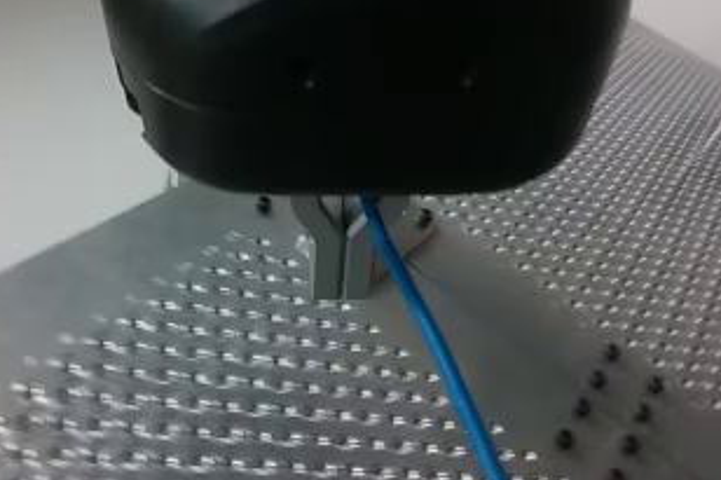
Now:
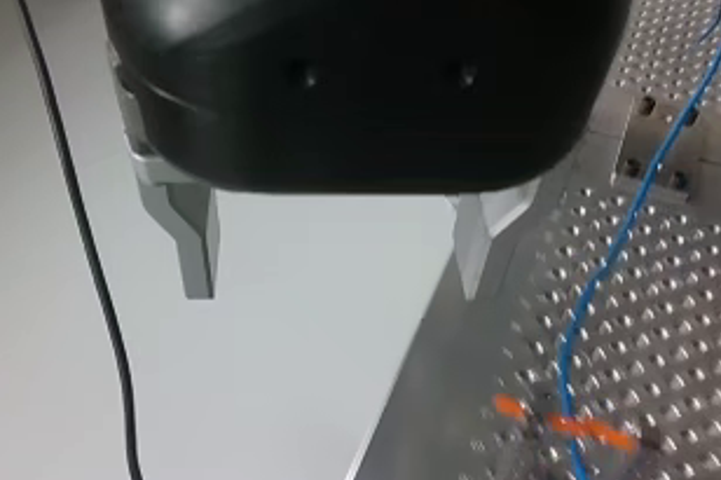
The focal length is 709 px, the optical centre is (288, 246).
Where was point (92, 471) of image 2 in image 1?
out of view
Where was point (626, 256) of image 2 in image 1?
[252, 317]
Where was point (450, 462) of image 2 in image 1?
out of view
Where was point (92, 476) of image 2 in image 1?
out of view
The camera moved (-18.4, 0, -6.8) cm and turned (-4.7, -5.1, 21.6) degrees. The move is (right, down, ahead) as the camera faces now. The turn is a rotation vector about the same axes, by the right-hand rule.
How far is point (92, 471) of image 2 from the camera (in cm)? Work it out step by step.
In image 1: out of view, so can't triangulate
Depth ≈ 108.1 cm
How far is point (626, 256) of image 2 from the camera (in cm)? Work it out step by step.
In image 1: (252, 317)
Lens distortion: small
Without the rotation = (252, 317) rotated by (4.7, 5.1, -21.6) degrees = (331, 256)
Disparity in x = 331 − 626 = -295 px
Pixels from centre = 331 − 288 = 43 px
Depth = (focal length × move right − pixels from centre × move ahead) / disparity = (709 × (-18.4) − 43 × (-6.8)) / (-295) = (-13045.6 − (-292.4)) / (-295) = -12753.2 / (-295) = 43.2 cm
